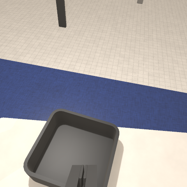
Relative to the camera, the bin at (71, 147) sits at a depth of 447 mm.
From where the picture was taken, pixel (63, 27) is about 1973 mm away.
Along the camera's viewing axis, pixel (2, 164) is 416 mm out.
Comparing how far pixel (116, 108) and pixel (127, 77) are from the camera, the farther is pixel (127, 77).
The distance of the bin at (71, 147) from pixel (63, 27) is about 1802 mm.
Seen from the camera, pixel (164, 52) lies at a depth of 1783 mm.
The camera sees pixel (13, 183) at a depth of 391 mm.
